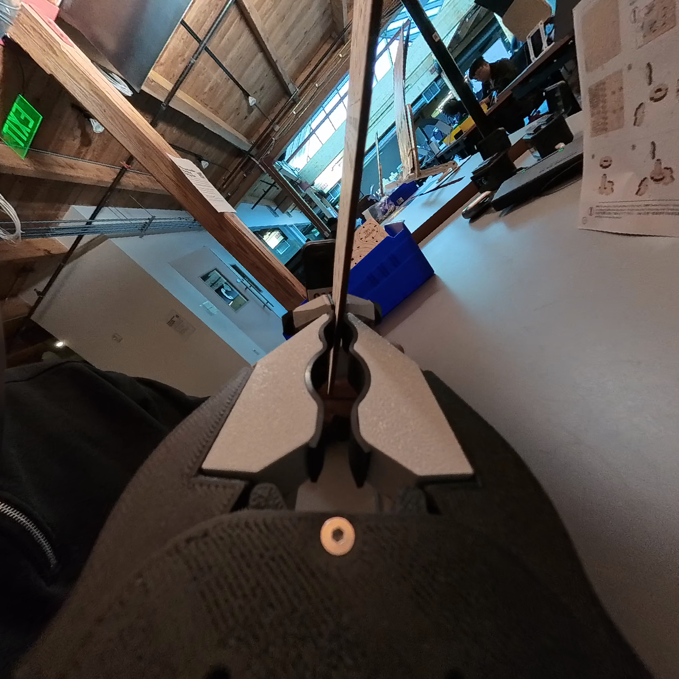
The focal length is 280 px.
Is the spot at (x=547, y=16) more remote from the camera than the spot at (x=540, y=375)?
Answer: yes
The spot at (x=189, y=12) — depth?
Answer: ~2.87 m
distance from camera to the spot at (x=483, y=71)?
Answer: ~3.18 m
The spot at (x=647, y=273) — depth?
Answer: ~0.19 m
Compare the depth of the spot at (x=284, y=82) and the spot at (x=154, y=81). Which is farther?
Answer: the spot at (x=284, y=82)
